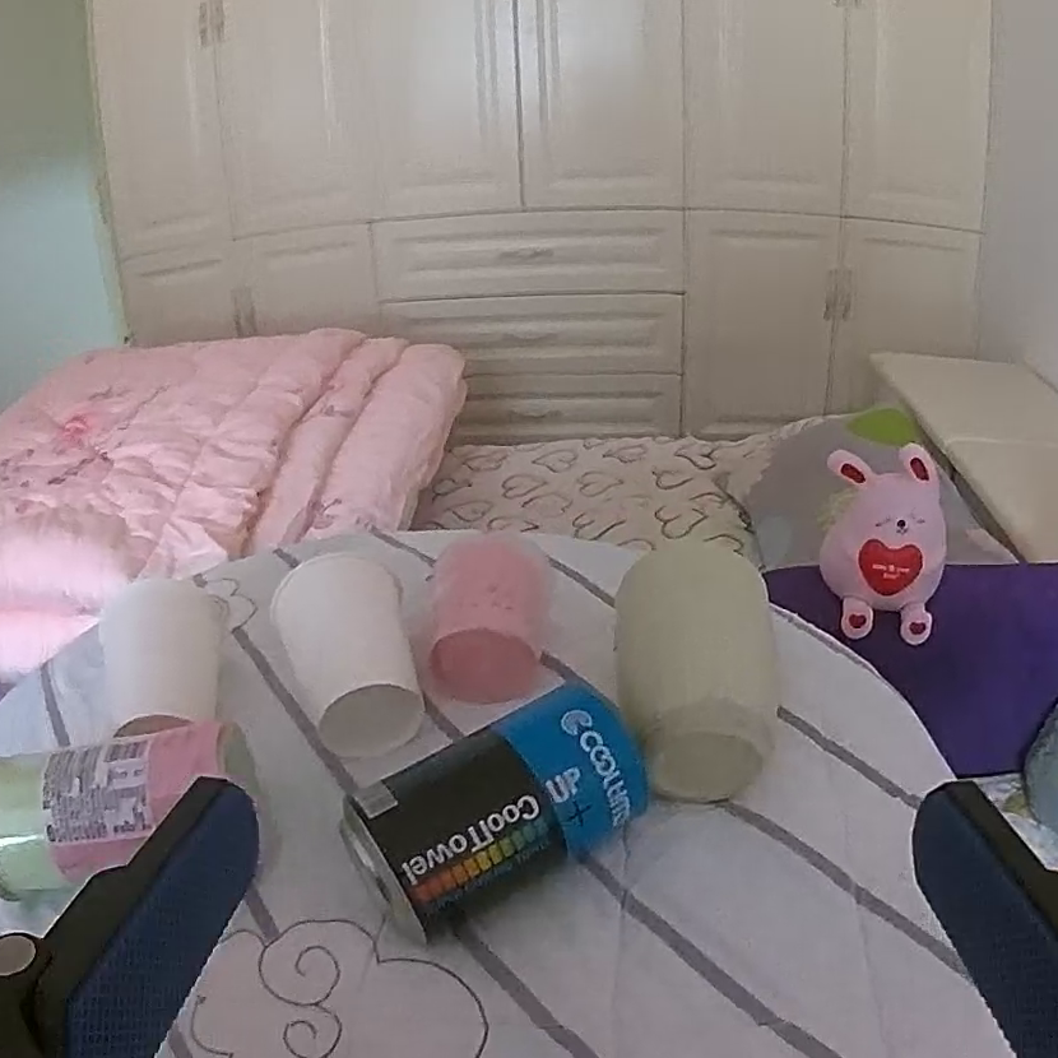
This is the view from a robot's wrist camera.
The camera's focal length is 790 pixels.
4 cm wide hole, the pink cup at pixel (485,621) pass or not Nope.
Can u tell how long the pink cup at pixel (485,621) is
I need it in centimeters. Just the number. 9.0
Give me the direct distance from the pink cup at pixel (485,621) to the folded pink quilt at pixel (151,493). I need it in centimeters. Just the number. 81.9
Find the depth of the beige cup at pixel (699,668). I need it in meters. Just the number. 0.323
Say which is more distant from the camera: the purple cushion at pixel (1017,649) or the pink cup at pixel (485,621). purple cushion
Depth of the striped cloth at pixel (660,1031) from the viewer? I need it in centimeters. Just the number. 24.3
